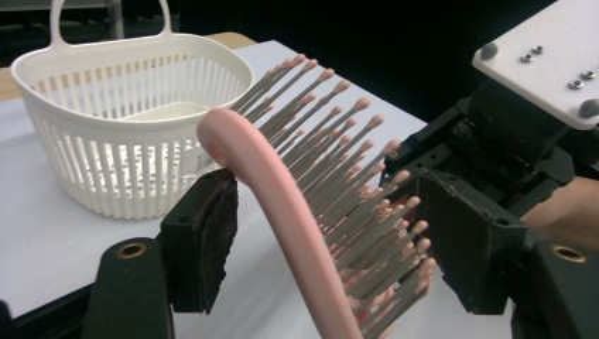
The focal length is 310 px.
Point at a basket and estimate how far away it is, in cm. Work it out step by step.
Location: (119, 95)
Edges: (61, 182), (173, 33)
Size in pixels = sqrt((173 - 61)^2 + (182 - 33)^2) = 186 px
Actual size ≈ 15.4 cm
Depth = focal length * actual size / size in pixels = 310 * 15.4 / 186 = 25.7 cm
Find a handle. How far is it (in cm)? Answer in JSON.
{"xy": [57, 41], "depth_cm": 20.6}
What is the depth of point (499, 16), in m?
1.004
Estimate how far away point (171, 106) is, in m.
0.315
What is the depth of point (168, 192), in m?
0.232
